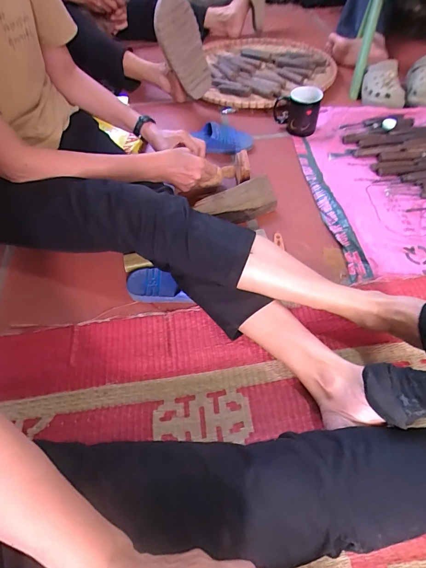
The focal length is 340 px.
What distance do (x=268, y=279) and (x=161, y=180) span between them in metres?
0.302

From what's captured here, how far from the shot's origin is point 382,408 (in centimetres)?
40.8

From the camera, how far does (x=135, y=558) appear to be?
28.8 centimetres

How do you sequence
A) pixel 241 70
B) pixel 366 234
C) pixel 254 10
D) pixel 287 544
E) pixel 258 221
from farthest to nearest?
pixel 254 10
pixel 241 70
pixel 258 221
pixel 366 234
pixel 287 544

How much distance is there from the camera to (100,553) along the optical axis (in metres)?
0.277

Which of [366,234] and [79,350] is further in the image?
[366,234]

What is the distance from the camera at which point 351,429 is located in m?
0.424

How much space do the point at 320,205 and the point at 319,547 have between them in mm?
591

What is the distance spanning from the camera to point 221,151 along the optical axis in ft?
2.829

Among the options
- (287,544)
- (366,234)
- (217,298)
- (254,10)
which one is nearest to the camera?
(287,544)

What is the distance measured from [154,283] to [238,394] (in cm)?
24.5

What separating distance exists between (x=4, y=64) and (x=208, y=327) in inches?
20.64

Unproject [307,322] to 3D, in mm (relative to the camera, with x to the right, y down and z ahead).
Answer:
(163, 67, 588)

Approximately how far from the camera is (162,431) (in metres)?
0.490

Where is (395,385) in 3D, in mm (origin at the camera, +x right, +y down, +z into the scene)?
(217, 120, 407)

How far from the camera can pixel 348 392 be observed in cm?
44.2

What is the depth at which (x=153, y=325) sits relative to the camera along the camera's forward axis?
23.05 inches

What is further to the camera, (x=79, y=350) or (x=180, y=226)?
(x=79, y=350)

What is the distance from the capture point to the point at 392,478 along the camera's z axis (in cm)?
37.8

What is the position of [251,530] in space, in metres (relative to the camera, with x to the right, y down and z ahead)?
(0.037, 0.239, 0.332)

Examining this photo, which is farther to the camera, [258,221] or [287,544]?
[258,221]

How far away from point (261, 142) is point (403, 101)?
388 millimetres

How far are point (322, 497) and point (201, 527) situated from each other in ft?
0.408
